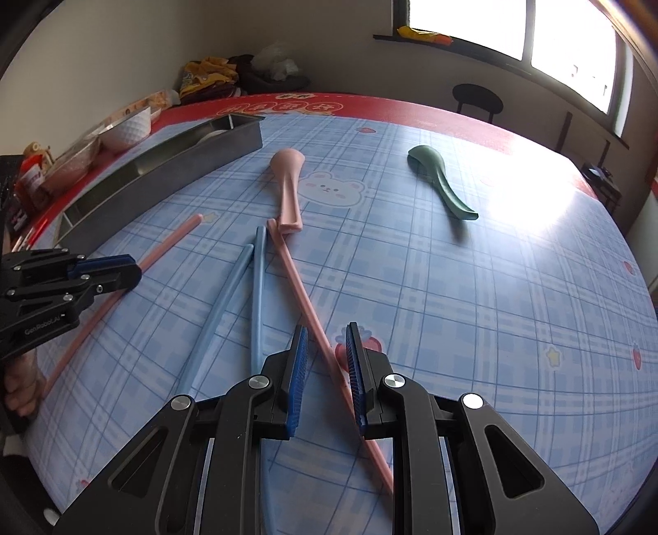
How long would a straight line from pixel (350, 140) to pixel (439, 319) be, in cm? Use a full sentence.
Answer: The 3D distance between pixel (350, 140) and pixel (439, 319) comes to 25.2 cm.
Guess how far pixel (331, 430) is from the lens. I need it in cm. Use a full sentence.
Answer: Along the camera's viewing axis, pixel (331, 430) is 10.1 cm out.
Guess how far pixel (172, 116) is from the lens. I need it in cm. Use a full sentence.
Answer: The estimated depth of pixel (172, 116) from the camera is 52.4 cm.
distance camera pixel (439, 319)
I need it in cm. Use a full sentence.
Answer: Pixel (439, 319) sits 13.5 cm from the camera.
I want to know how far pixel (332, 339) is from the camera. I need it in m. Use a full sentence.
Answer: The range from the camera to pixel (332, 339) is 0.131 m.
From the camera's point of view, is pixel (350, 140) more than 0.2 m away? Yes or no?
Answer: yes
